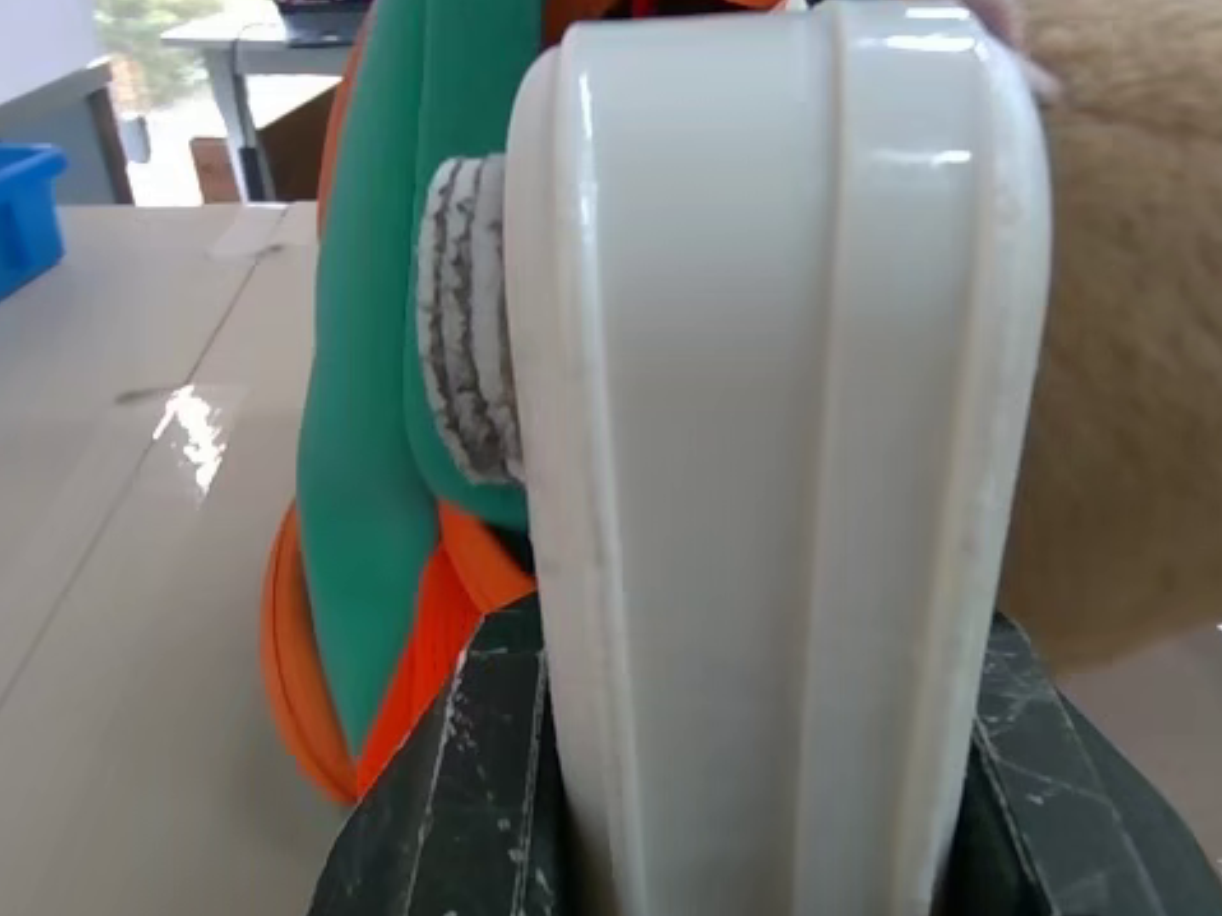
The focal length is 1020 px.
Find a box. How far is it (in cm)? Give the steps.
Location: (787, 447)
Edges: (539, 581), (996, 581)
Span in the image = 996 − 539 = 457 px
Real span ≈ 2.6 cm
Distance from the camera = focal length × real span / span in the image = 1020 × 2.6 / 457 = 5.8 cm
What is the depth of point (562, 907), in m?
0.06
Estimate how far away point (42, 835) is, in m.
0.26
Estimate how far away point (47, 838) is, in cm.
26.1
